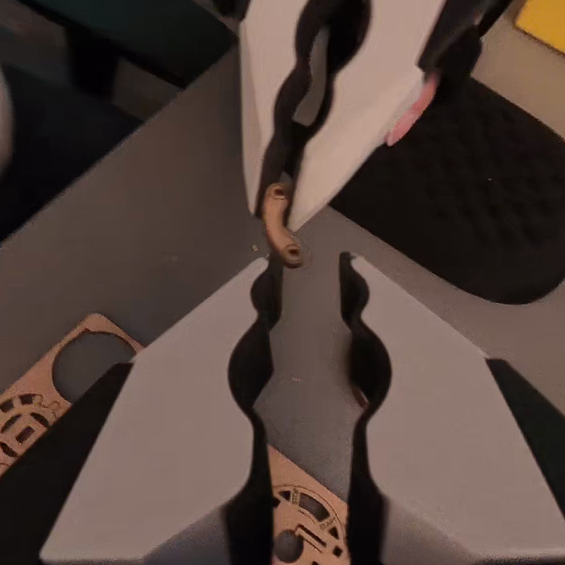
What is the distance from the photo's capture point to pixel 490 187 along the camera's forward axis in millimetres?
269

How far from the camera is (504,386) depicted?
0.09 m

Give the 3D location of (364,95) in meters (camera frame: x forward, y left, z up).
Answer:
(0.165, -0.027, 0.059)

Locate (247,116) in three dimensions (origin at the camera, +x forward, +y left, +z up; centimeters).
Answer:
(17.9, 1.0, 5.6)

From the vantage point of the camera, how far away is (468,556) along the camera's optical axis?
0.06 m

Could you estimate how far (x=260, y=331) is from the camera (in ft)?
0.34

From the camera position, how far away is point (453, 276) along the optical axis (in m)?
0.26

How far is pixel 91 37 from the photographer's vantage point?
1.509ft

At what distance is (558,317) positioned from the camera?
259mm

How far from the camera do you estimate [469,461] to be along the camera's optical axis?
7.3 cm

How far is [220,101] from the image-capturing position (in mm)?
290
